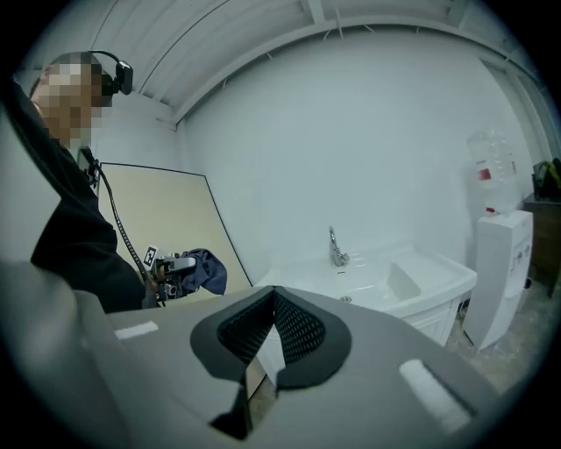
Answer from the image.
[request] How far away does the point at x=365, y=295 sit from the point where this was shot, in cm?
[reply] Its depth is about 56.5 cm.
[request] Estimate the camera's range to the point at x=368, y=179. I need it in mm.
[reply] That's 690 mm.
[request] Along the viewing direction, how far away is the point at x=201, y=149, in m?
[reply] That's 1.176 m.
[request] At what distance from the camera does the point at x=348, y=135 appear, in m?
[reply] Depth: 0.701 m.
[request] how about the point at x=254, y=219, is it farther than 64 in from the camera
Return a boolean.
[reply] False
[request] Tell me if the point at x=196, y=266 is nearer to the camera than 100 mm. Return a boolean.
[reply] False
